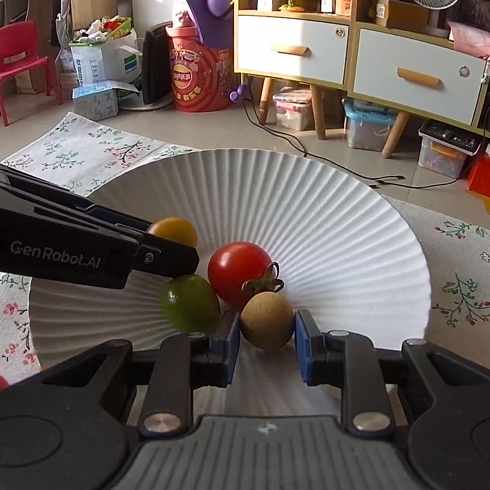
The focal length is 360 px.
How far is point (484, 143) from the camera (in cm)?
87.0
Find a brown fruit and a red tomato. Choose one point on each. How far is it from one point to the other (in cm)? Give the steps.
Brown fruit: pixel (267, 313), depth: about 13.9 cm
Red tomato: pixel (235, 264), depth: about 17.6 cm
Difference in the image plane: about 2.3 cm
Depth difference = 17.6 - 13.9 = 3.7 cm
Total distance = sqrt(difference in the image plane^2 + depth difference^2) = sqrt(2.3^2 + 3.7^2) = 4.4 cm
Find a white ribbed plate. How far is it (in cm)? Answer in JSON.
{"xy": [352, 260], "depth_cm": 19.8}
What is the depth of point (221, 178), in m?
0.25
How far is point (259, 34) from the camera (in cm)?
97.0
